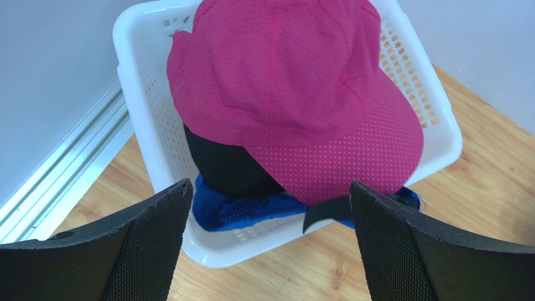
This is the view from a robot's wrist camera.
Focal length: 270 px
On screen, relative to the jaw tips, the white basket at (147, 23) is higher.
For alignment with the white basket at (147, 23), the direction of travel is left.
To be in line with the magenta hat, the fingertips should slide 1.0 cm right.
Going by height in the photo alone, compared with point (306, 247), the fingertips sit higher.
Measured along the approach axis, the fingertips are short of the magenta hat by 8.2 cm.
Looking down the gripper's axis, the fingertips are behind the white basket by 19.1 cm.
